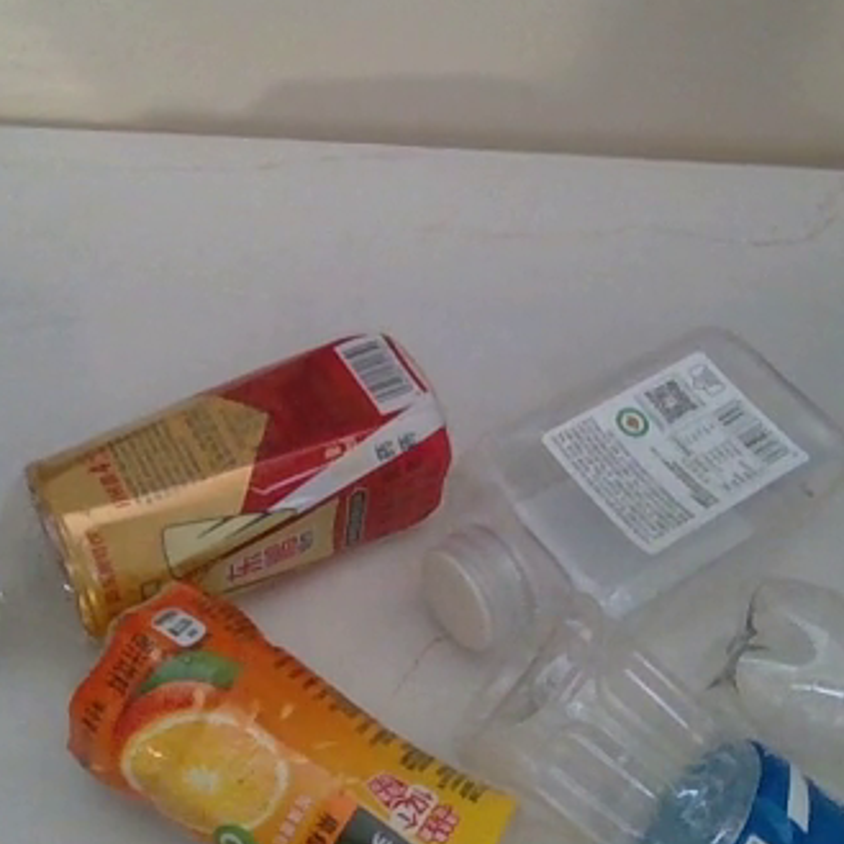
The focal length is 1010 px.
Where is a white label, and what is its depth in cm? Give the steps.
Pixel: (675, 450)
Edge pixels: (637, 385), (714, 516)
Size in pixels = sqrt((714 - 637)^2 + (516 - 385)^2) = 152 px
Actual size: about 5.8 cm
Distance from the camera = focal length * actual size / size in pixels = 1010 * 5.8 / 152 = 38.5 cm
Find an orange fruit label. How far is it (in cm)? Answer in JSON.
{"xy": [198, 719], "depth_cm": 27.9}
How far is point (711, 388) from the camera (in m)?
0.388
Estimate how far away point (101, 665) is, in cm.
28.7
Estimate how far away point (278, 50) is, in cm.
50.8
